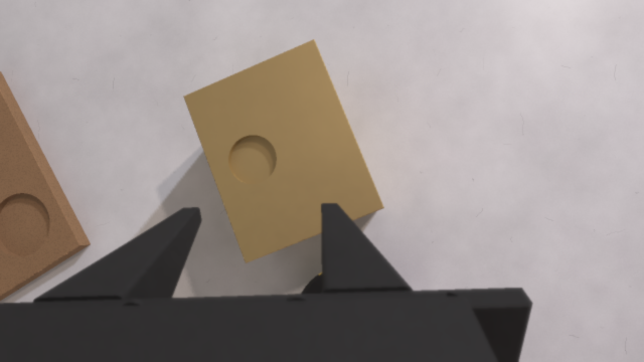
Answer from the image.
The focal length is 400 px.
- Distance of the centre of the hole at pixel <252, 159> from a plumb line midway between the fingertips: 4 centimeters
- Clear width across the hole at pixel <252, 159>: 3 centimeters
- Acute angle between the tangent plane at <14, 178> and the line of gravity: 90°
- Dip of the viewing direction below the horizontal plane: 83°
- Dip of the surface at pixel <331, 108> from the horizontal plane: 0°
